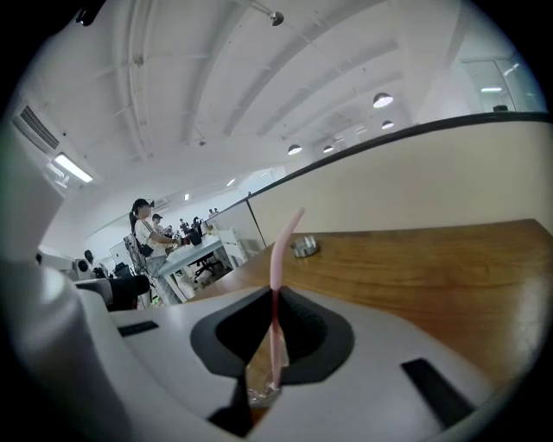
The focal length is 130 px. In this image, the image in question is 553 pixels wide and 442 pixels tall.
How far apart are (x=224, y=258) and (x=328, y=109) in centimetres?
563.4

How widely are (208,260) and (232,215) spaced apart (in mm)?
2084

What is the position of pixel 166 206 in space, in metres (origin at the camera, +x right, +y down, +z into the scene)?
(-4.070, -0.551, 3.858)

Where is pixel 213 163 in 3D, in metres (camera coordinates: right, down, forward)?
(-2.025, -1.828, 3.638)

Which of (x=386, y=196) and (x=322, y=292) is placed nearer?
(x=322, y=292)

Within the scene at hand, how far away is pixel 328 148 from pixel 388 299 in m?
6.371

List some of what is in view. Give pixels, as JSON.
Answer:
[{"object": "straw", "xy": [279, 258]}]

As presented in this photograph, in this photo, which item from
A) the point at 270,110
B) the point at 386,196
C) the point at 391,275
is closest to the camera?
the point at 391,275

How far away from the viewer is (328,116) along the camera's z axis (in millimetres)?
3968

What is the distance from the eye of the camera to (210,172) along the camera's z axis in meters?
3.601

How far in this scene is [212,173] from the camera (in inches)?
143.56

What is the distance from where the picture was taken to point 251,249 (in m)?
1.205

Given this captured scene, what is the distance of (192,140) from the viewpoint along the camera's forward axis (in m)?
3.122

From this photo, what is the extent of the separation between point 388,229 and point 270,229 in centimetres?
63.7

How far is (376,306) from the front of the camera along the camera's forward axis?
16.5 centimetres

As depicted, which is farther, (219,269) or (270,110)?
(270,110)

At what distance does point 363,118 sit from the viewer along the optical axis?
3.729 meters

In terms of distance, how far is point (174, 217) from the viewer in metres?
4.078
